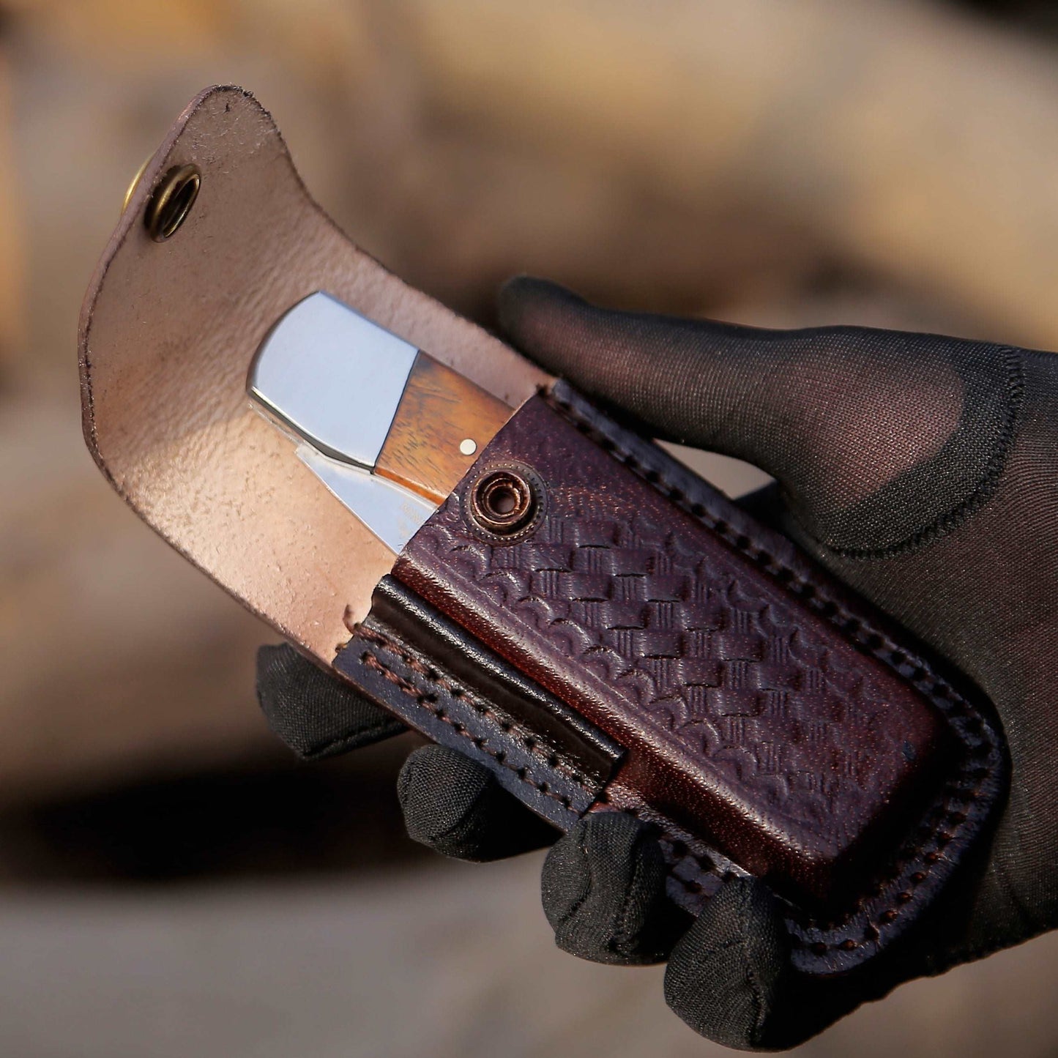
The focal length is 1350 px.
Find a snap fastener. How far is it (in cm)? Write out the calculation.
Position in the image: (504, 499)
Edges: (471, 518), (539, 482)
Size in the image = sqrt((539 - 471)**2 + (518 - 482)**2) = 77 px
Physical size ~ 1.1 cm
Depth = focal length * physical size / size in the image = 1350 * 1.1 / 77 = 19.3 cm
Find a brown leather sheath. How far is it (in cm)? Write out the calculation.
Position in the image: (544, 596)
Edges: (99, 266), (950, 875)
Size in the image = sqrt((950 - 99)**2 + (875 - 266)**2) = 1046 px
Physical size ~ 15.7 cm
Depth = focal length * physical size / size in the image = 1350 * 15.7 / 1046 = 20.3 cm
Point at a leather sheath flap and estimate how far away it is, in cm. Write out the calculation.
Position in the image: (206, 354)
Edges: (202, 95), (287, 637)
Size in the image = sqrt((287 - 202)**2 + (637 - 95)**2) = 549 px
Physical size ~ 8.8 cm
Depth = focal length * physical size / size in the image = 1350 * 8.8 / 549 = 21.6 cm
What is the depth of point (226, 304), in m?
0.215
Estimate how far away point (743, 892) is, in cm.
19.2
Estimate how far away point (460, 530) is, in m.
0.199
